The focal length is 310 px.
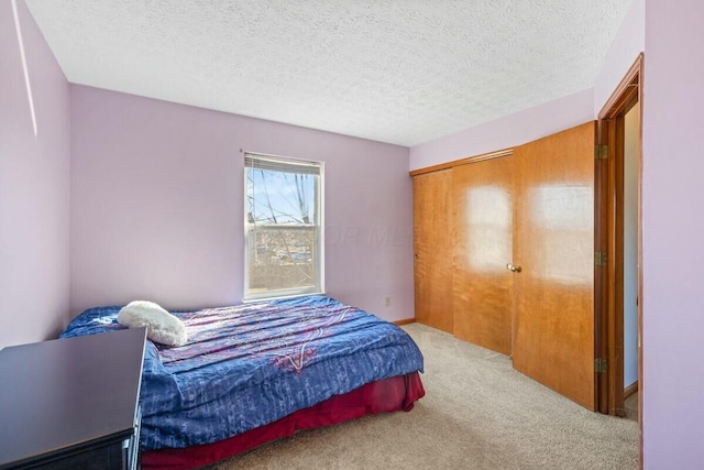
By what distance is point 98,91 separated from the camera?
2.46 metres

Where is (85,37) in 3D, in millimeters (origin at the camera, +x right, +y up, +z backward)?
(-1564, 1155, -1832)

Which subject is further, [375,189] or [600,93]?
[375,189]

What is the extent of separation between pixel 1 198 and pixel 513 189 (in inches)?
132

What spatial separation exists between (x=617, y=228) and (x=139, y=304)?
327cm

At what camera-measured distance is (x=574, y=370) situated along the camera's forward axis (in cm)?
225

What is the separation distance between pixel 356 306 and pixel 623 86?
302 centimetres

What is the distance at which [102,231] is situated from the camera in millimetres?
2492

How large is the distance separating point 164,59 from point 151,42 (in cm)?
20

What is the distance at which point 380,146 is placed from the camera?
13.0 ft

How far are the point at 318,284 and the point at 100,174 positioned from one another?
7.25ft

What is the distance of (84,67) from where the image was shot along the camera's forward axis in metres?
2.16

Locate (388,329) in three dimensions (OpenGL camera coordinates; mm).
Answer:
(262, -672, -2219)

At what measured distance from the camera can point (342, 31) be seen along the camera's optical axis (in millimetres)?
1746

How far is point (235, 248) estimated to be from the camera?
9.94 feet

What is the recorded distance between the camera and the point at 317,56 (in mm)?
1996

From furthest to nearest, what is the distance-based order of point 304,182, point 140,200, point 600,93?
point 304,182
point 140,200
point 600,93

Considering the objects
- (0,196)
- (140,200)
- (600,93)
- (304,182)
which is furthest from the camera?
(304,182)

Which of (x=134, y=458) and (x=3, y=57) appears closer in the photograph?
(x=134, y=458)

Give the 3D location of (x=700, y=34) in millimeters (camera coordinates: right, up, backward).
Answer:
(1158, 666, -1039)

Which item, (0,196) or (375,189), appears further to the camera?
(375,189)

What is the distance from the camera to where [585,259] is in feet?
7.20

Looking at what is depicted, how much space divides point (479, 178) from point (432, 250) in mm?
1053
